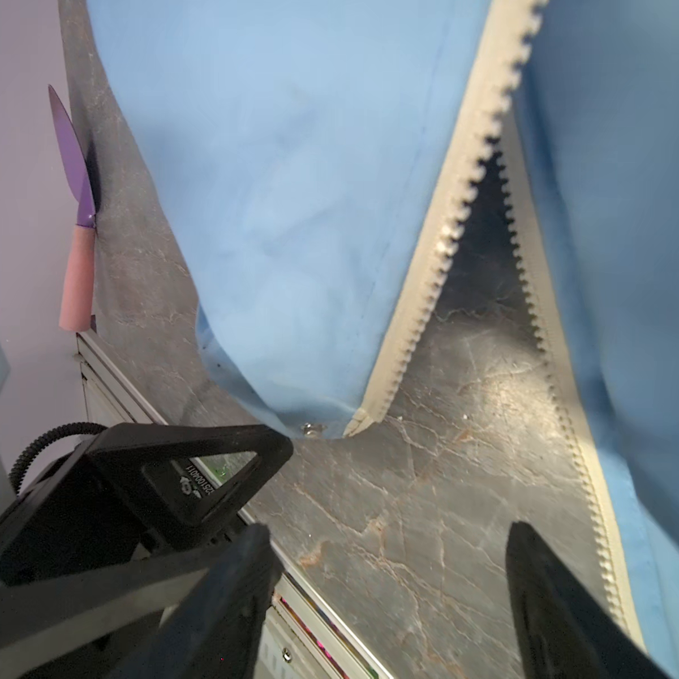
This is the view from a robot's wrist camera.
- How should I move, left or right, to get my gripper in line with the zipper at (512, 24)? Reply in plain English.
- The zipper at (512, 24) is positioned to the gripper's right.
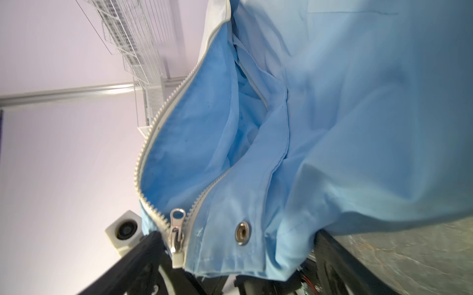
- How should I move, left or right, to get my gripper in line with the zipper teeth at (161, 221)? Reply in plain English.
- The zipper teeth at (161, 221) is positioned to the gripper's left.
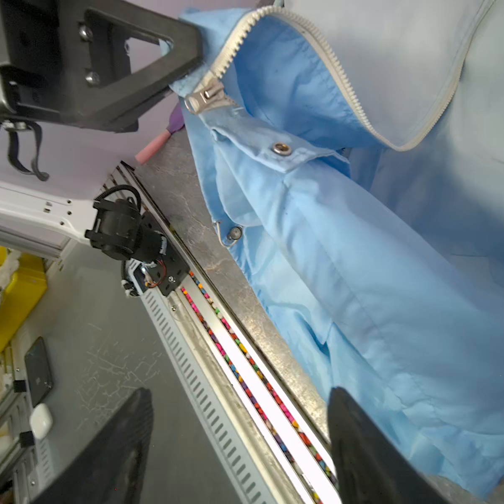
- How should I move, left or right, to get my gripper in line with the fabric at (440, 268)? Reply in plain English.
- The fabric at (440, 268) is positioned to the gripper's right.
